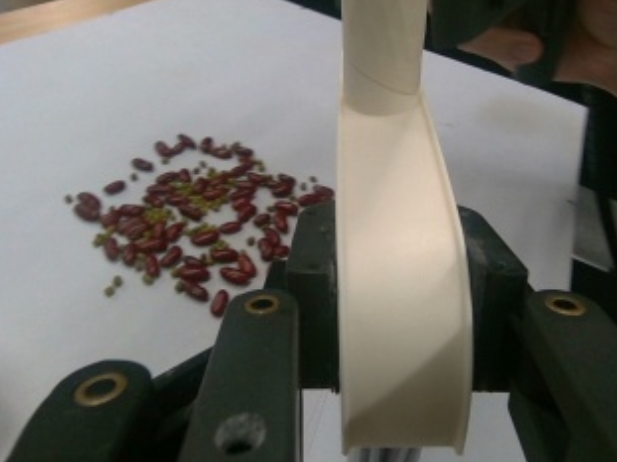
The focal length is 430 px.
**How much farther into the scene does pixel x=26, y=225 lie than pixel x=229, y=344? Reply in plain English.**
My estimate is 7.5 inches.

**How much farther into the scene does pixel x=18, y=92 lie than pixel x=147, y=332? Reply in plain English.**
My estimate is 5.2 inches.

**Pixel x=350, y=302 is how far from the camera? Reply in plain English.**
Close to 2.9 inches.

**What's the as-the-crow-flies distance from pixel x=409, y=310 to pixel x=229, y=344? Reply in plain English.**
~1.2 inches

